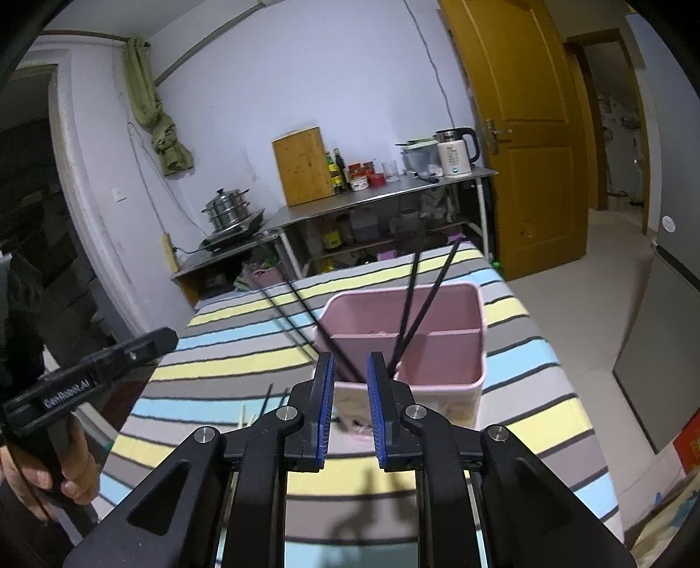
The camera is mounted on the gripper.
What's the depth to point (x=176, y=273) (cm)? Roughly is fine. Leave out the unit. 134
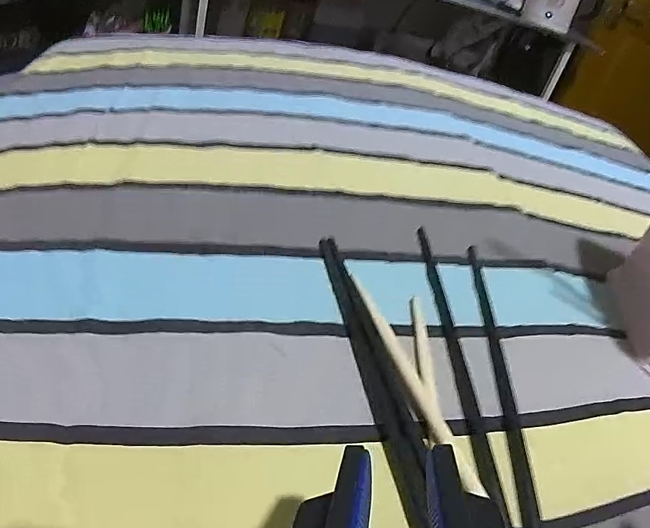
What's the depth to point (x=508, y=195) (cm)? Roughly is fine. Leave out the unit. 33
